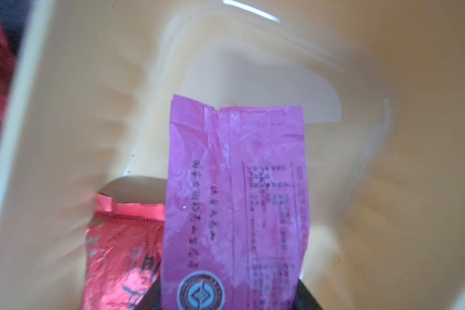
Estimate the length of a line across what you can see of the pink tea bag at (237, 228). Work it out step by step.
Real size ≈ 4.7 cm
Edges: (164, 224), (308, 233)
Size in the image = √((308 - 164)² + (233 - 224)²) = 144 px
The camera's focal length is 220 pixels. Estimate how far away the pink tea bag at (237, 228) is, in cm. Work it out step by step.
Distance from the camera = focal length × real size / size in the image = 220 × 4.7 / 144 = 7.2 cm
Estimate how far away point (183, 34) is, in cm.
12.6
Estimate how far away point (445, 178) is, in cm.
8.4
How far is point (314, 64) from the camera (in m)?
0.12
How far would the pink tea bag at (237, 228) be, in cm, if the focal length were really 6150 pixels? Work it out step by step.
Distance from the camera = focal length × real size / size in the image = 6150 × 4.7 / 144 = 200.7 cm
